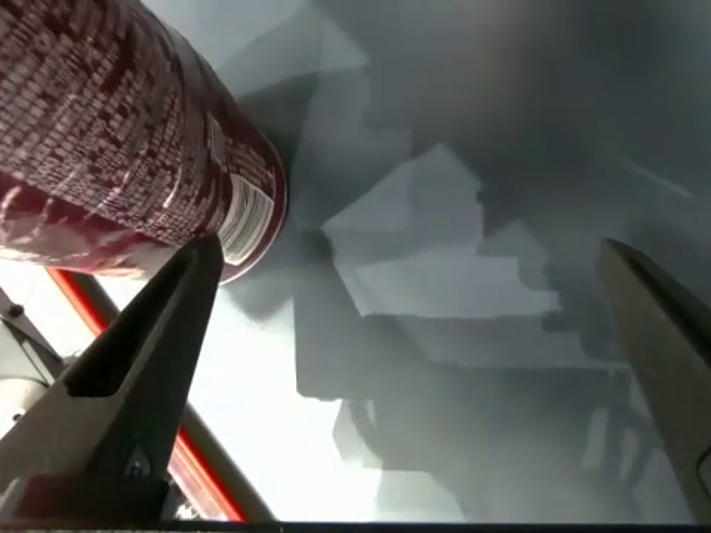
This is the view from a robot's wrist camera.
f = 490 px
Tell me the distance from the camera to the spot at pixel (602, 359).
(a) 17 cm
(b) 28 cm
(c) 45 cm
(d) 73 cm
a
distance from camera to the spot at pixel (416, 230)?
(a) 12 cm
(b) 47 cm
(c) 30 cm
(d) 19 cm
d
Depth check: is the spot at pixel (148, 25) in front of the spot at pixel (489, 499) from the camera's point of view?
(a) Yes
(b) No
a
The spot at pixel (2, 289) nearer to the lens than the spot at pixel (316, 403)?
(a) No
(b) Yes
a
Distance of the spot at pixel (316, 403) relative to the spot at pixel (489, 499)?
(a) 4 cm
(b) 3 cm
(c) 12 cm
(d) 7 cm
d
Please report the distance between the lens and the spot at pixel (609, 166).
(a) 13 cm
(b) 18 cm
b
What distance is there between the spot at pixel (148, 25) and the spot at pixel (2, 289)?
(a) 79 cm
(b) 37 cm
b
